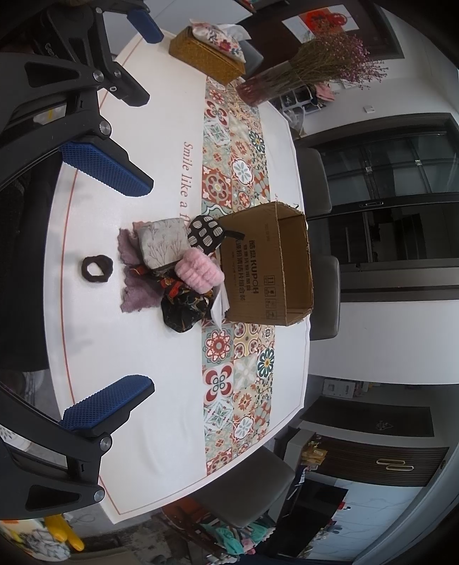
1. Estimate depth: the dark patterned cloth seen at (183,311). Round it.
36 centimetres
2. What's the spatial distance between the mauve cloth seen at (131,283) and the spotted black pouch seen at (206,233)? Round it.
16 centimetres
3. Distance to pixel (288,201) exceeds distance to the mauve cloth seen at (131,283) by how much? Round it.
43 centimetres
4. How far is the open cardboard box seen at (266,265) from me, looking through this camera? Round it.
40 centimetres
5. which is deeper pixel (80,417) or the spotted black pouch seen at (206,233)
the spotted black pouch seen at (206,233)
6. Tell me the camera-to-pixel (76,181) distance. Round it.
26 centimetres
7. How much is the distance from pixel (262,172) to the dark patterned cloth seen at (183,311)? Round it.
55 centimetres
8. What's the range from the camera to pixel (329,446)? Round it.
187 centimetres
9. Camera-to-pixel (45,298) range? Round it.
24 centimetres
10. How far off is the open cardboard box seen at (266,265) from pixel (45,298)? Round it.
37 centimetres
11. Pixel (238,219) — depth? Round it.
43 centimetres
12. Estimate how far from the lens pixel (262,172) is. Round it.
64 centimetres
